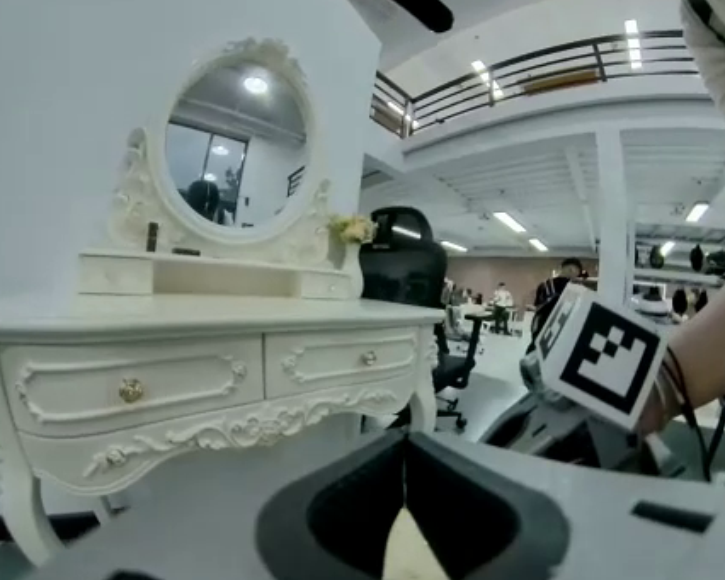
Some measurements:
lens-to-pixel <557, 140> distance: 6.1 ft
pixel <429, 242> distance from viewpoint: 3.1 ft
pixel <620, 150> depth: 4.5 ft
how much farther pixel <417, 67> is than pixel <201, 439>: 9.9 ft
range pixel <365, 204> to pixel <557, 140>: 10.5 ft
